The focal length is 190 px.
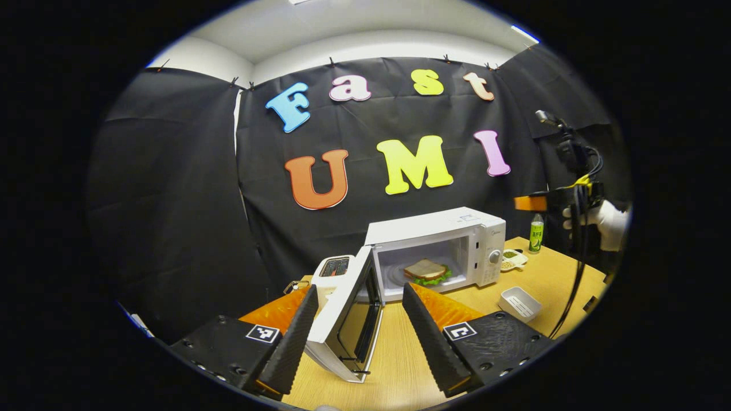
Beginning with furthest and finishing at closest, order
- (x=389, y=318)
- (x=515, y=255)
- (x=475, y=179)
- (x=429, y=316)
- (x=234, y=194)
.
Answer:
(x=475, y=179) → (x=234, y=194) → (x=515, y=255) → (x=389, y=318) → (x=429, y=316)

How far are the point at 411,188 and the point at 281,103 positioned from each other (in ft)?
2.982

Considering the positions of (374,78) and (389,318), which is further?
(374,78)

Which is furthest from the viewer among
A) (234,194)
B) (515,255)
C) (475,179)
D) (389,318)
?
(475,179)

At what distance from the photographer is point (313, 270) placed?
0.871 m

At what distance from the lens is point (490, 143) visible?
829 millimetres

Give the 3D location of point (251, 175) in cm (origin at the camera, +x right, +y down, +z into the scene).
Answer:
(-59.8, -18.2, 82.4)

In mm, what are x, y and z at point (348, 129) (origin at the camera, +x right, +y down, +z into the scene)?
(-83, -441, 856)

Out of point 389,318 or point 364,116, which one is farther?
point 364,116

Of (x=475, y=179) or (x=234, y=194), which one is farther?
(x=475, y=179)

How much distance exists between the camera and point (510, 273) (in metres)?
0.465

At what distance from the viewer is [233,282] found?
632 mm

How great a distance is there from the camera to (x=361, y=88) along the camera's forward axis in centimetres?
83.4

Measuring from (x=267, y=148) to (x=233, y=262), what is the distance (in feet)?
2.237

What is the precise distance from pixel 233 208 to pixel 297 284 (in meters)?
0.536

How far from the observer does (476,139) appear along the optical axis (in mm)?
850

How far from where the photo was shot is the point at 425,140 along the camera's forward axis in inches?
34.21

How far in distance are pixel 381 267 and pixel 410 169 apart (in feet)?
1.881

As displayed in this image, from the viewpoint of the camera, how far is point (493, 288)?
0.430 m

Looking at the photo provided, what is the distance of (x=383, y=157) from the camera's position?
34.33 inches

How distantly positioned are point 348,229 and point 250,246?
0.521 meters

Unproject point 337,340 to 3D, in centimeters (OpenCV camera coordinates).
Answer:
(-3.4, 19.1, 16.8)

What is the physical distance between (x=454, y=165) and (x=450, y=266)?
0.597m
